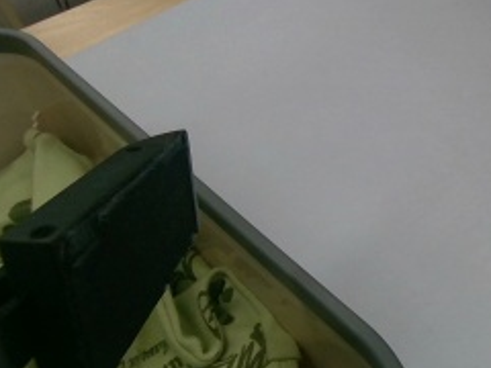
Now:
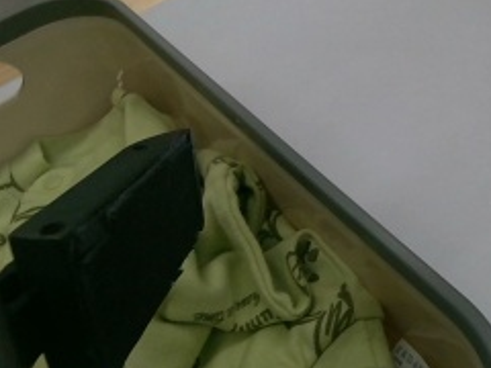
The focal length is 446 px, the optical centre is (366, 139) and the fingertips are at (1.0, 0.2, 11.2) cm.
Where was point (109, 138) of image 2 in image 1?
[18, 181]
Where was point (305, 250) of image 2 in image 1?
[220, 290]
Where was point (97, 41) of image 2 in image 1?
[10, 81]
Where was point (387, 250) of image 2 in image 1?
[300, 286]
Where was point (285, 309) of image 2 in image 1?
[193, 355]
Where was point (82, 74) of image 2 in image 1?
out of view
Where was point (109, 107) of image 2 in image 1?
[22, 149]
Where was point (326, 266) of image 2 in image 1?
[241, 306]
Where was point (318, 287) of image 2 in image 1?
[231, 329]
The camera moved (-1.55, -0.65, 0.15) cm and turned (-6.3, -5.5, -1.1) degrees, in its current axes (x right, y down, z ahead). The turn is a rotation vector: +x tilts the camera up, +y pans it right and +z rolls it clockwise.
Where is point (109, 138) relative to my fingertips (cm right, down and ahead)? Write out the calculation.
In image 1: (18, 181)
Lens distortion: small
Without the rotation = (18, 181) rotated by (6.3, 5.5, 1.1) degrees = (83, 125)
Parallax in x = 83 - 109 = -26 px
Pixels from centre = 83 - 366 = -283 px
Depth = (focal length × move right - pixels from centre × move ahead) / parallax = (446 × (-1.55) - (-283) × 0.15) / (-26) = (-691.3 - (-42.45)) / (-26) = -648.85 / (-26) = 25.0 cm
Right of the camera = (x - centre x) × depth / focal length = (109 - 366) × 25.0 / 446 = -14.4 cm
Down from the camera = (y - centre y) × depth / focal length = (138 - 139) × 25.0 / 446 = -0.1 cm
From the fingertips = (right, down, depth) - fingertips = (-14.4, -0.1, 25.0) - (1.0, 0.2, 11.2) = (-15.4, -0.3, 13.8) cm
Is that point where the fingertips would close? no
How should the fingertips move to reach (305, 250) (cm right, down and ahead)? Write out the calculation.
In image 1: (220, 290)
Lens distortion: small
Without the rotation = (220, 290) rotated by (6.3, 5.5, 1.1) degrees = (267, 232)
Parallax in x = 267 - 305 = -38 px
Pixels from centre = 267 - 366 = -99 px
Depth = (focal length × move right - pixels from centre × move ahead) / parallax = (446 × (-1.55) - (-99) × 0.15) / (-38) = (-691.3 - (-14.85)) / (-38) = -676.45 / (-38) = 17.8 cm
Right of the camera = (x - centre x) × depth / focal length = (305 - 366) × 17.8 / 446 = -2.4 cm
Down from the camera = (y - centre y) × depth / focal length = (250 - 139) × 17.8 / 446 = 4.4 cm
From the fingertips = (right, down, depth) - fingertips = (-2.4, 4.4, 17.8) - (1.0, 0.2, 11.2) = (-3.4, 4.2, 6.6) cm
Is that point where the fingertips would close? no
